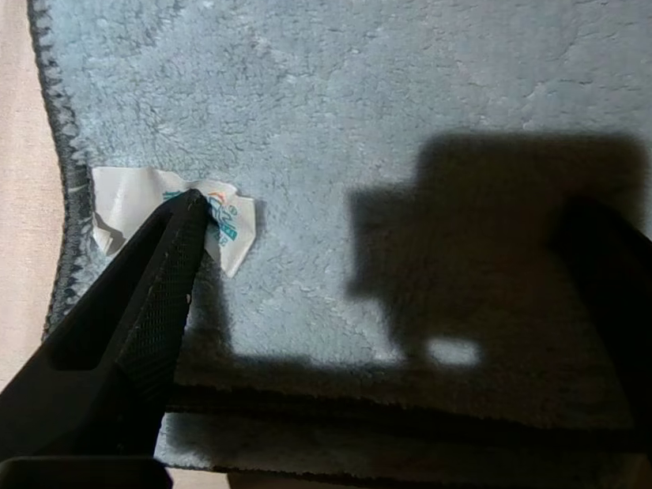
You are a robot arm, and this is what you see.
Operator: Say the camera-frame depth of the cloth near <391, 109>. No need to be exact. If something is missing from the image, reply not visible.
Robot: 11 cm
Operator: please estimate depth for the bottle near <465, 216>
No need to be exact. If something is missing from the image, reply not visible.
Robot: not visible
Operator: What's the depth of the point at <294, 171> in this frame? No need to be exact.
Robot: 11 cm
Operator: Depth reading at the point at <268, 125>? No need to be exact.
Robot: 11 cm
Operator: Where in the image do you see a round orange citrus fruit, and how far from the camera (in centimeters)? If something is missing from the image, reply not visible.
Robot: not visible
